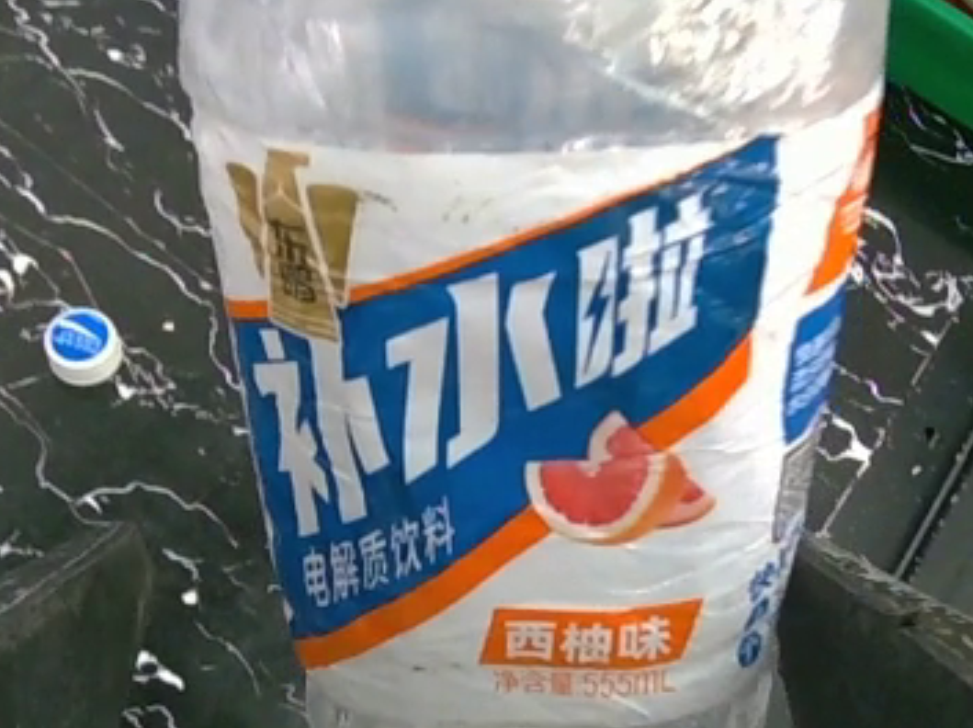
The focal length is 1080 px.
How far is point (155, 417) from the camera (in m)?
0.464
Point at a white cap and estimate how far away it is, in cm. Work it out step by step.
Position in the image: (84, 348)
Endpoints: (45, 347), (119, 347)
Span in the image = 119 − 45 = 74 px
Actual span ≈ 3.0 cm
Distance = focal length × actual span / span in the image = 1080 × 3.0 / 74 = 43.8 cm
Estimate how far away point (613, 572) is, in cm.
11.0
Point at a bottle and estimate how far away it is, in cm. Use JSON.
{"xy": [536, 12], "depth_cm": 8.5}
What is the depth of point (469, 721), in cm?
12.6
